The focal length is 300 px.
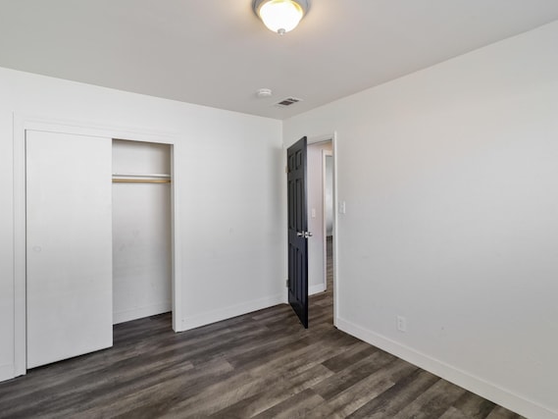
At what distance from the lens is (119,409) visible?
209 cm

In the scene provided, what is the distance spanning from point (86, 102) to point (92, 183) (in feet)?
2.42

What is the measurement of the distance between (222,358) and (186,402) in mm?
608

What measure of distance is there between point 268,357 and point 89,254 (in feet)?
6.20

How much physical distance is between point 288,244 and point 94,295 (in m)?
2.22

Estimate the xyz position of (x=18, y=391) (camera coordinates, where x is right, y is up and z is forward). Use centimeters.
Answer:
(-193, -135, 234)

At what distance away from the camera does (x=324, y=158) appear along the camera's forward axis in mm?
4518

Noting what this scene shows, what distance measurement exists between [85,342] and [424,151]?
3.43 metres

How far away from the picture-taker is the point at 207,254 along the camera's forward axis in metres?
3.52

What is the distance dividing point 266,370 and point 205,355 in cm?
63

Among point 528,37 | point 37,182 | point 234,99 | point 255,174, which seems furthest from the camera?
point 255,174

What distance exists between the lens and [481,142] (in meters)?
2.11

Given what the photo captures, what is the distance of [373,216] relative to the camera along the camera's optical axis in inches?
114

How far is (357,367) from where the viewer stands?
2.51 metres

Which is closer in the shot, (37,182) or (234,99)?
(37,182)

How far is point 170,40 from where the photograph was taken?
205 cm

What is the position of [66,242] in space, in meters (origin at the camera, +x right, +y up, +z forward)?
(-1.87, -0.30, 2.77)

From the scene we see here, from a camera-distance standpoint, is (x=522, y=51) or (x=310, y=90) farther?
(x=310, y=90)

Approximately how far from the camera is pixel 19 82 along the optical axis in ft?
8.41

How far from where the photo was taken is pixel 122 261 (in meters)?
3.63

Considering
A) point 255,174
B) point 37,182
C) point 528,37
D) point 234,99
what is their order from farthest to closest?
point 255,174, point 234,99, point 37,182, point 528,37

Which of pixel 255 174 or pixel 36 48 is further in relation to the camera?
pixel 255 174

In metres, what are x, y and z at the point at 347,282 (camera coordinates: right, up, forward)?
(0.73, -0.77, 3.19)
